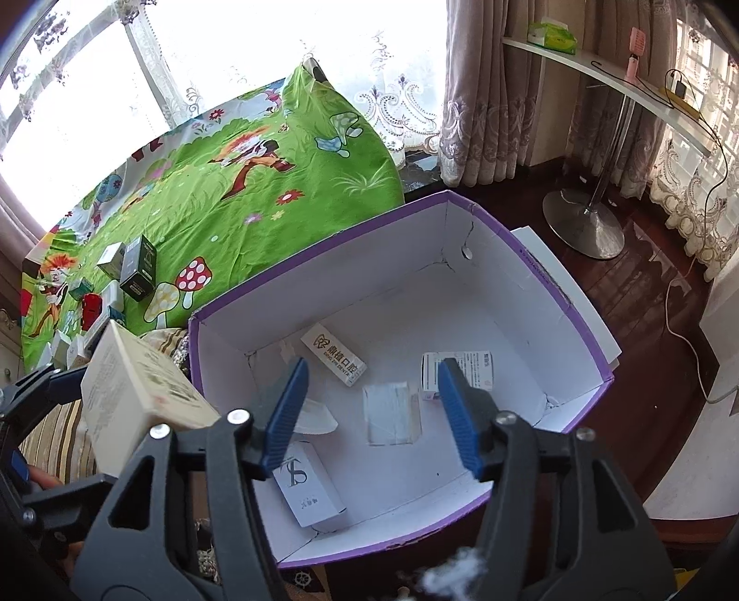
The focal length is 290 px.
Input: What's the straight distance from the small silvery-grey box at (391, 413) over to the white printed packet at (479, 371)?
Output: Approximately 9.6 cm.
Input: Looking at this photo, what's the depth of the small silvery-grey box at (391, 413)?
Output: About 26.5 cm from the camera.
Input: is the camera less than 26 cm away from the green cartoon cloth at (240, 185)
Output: no
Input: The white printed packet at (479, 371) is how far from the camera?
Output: Looks like 24.4 cm.
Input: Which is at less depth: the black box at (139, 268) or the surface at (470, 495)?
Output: The surface at (470, 495).
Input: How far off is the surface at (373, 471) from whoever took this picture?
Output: Roughly 23.6 cm from the viewpoint.
